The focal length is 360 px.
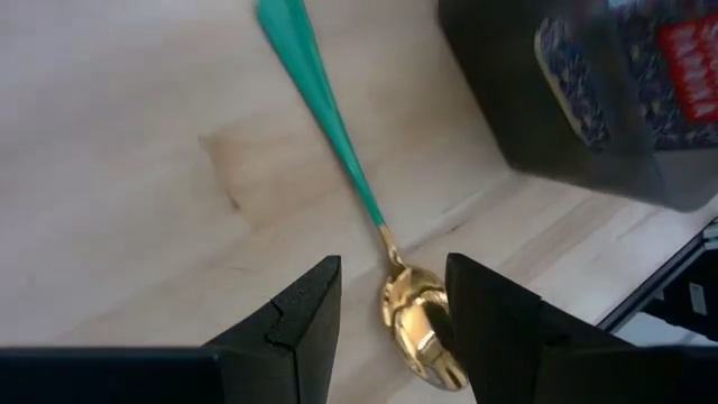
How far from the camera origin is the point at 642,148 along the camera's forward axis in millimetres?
139

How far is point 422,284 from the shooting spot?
187mm

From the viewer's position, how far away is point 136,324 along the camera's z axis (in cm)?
14.7

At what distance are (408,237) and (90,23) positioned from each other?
162mm

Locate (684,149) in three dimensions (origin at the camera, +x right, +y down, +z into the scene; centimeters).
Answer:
(11.8, -2.1, 13.2)

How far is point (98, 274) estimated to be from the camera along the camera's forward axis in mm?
139

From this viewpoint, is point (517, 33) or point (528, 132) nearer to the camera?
point (517, 33)

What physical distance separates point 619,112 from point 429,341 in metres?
0.129

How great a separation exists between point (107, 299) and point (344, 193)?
107 mm

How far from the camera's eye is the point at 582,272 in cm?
26.2

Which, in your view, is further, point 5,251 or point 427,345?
point 427,345

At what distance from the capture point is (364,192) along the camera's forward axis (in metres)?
0.177

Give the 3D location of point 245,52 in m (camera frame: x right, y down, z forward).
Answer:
(-0.048, -0.064, 0.150)

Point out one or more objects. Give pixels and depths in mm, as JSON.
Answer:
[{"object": "gold bowl", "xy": [413, 326], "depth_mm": 181}, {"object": "green handle", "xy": [325, 101], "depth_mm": 164}]

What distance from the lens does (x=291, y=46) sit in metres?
0.156

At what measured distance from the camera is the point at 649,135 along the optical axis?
5.30 inches

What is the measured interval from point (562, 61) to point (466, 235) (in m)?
0.105

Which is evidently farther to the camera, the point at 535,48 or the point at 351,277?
the point at 351,277
